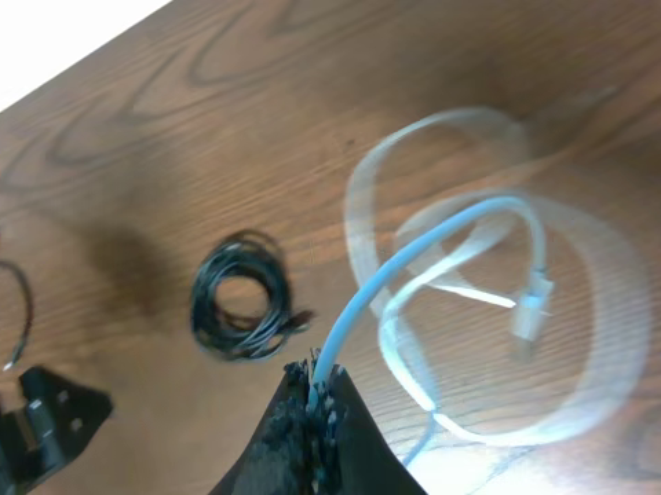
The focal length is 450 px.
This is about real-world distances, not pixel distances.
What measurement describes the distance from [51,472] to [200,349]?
0.560 feet

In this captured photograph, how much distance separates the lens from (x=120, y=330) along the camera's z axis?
0.453m

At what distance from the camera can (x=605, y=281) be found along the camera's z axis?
1.111ft

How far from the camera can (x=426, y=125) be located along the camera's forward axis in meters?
0.391

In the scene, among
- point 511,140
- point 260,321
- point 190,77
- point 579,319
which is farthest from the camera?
point 190,77

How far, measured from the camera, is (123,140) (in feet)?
1.592

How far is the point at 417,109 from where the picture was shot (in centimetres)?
39.5

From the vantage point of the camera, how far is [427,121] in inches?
15.42

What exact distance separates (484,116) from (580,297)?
16.2cm

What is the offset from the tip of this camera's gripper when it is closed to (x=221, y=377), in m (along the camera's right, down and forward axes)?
(-0.098, 0.088, 0.320)

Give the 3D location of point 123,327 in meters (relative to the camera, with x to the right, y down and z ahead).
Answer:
(-0.216, 0.084, 0.453)

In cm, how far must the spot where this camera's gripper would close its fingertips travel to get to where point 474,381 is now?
29.3

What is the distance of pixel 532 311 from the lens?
350 millimetres

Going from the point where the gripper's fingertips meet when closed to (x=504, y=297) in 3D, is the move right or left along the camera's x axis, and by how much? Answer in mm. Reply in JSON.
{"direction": "right", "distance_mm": 141}

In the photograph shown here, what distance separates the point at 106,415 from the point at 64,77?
42.2 centimetres

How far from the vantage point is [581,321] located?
0.340 metres

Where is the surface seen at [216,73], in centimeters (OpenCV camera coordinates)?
(-12.0, -18.3, 46.1)

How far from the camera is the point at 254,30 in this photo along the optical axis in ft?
1.492

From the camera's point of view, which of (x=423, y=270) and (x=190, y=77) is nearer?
(x=423, y=270)

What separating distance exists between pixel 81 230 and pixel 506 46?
46.4cm

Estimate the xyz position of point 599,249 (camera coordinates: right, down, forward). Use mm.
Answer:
(200, 1, 342)

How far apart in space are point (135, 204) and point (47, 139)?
0.544 ft

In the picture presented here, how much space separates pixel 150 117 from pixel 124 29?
123 mm

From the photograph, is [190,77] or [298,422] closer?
[298,422]

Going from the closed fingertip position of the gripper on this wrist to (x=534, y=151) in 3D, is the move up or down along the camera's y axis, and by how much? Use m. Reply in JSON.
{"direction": "up", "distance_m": 0.111}

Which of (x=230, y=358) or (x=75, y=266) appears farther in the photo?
(x=75, y=266)

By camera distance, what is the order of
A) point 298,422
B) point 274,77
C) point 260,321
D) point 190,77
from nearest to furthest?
point 298,422 < point 260,321 < point 274,77 < point 190,77
